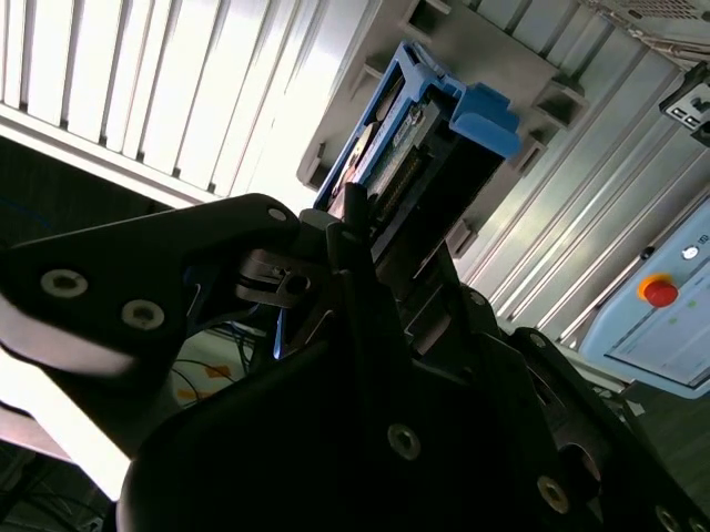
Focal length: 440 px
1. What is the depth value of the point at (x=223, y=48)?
406 mm.
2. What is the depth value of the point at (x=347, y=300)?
93 mm.
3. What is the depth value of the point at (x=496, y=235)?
499 mm.
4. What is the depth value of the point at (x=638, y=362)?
553 mm.
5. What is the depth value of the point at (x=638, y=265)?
484 mm.
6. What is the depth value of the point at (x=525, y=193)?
471 mm.
